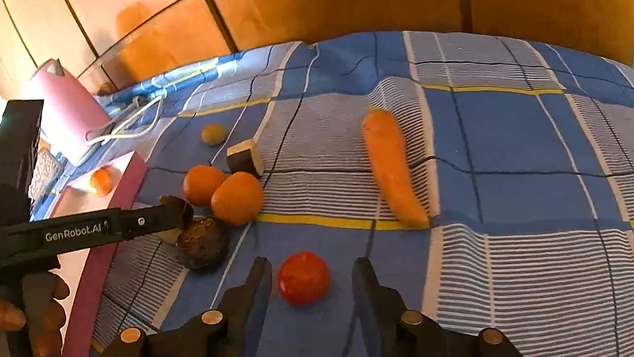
- the small red tomato grasp width: 0.030 m
- distance camera to the bed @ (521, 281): 0.117 m
- Distance (the bed, the small red tomato @ (304, 277)): 0.125 m
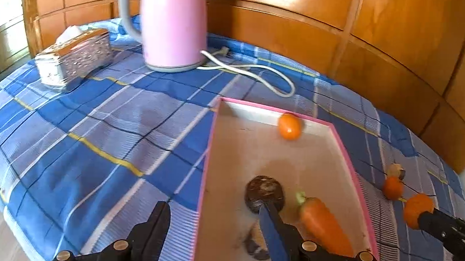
- distance camera to the carrot: 0.169 m
- Distance (the blue checked cloth @ (89, 133), the pink kettle @ (172, 17)): 0.266 m
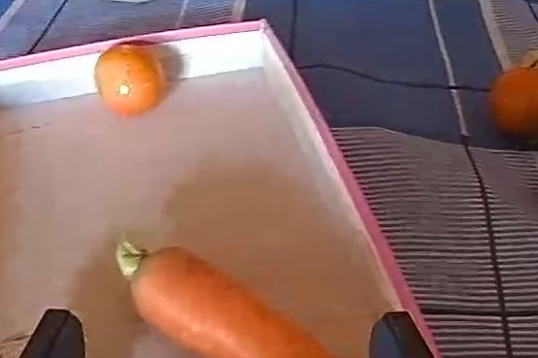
- distance camera to the small orange: 0.302 m
